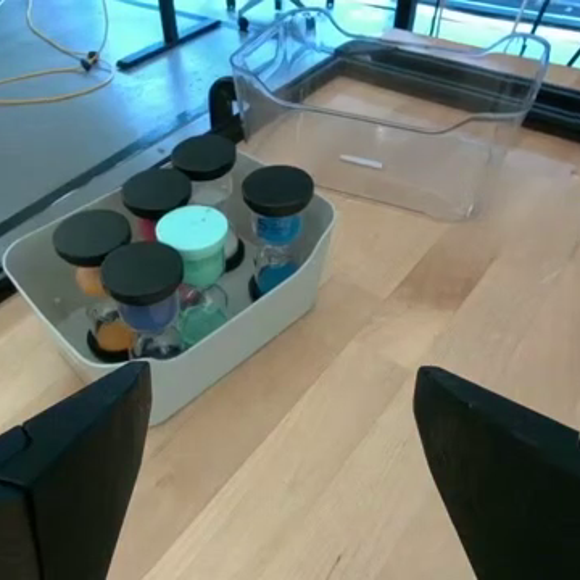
### If only the right half of the picture were kept, would the part of the white plastic bin near (x=186, y=376) be cropped out?
Yes.

### Within the frame, could more equal-width items be lined up side by side to the right of the white plastic bin near (x=186, y=376) than to its left?
Yes.

